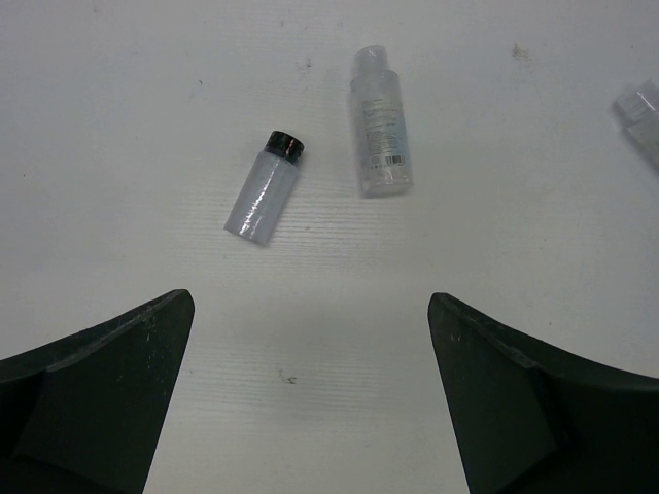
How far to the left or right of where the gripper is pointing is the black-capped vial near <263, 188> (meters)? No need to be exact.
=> left: 0.04 m
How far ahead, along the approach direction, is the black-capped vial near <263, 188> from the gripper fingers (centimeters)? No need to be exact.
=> 16 cm
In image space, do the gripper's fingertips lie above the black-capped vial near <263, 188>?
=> no
